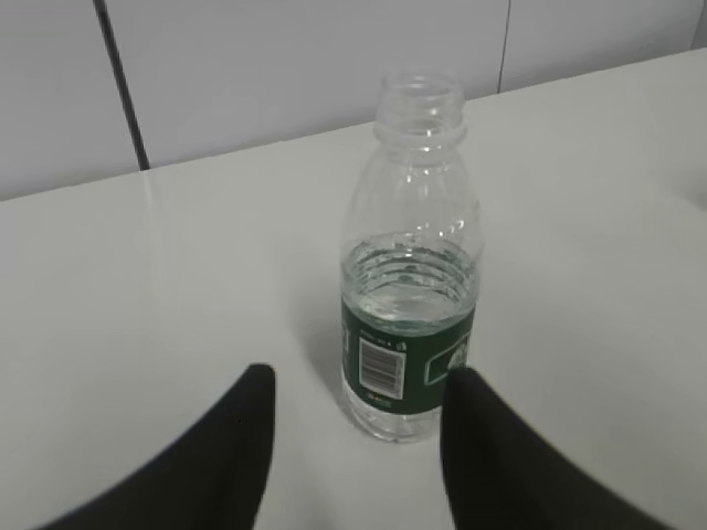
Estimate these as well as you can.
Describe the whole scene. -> A clear plastic bottle with no cap and a dark green label stands on a plain white surface, partly filled with clear liquid. Two dark gripper fingers reach in from the bottom of the view, and pale panels with dark seams run along the back.
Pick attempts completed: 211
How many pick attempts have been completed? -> 211 pick attempts have been completed.
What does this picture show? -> An open, clear plastic bottle with a green label and some clear liquid inside stands on a white surface in front of two dark gripper fingers.
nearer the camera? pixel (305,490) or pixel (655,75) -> Pixel (305,490)
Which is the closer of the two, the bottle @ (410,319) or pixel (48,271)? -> The bottle @ (410,319)
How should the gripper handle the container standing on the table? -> Grip gently and keep it upright.
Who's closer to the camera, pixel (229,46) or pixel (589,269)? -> Pixel (589,269)
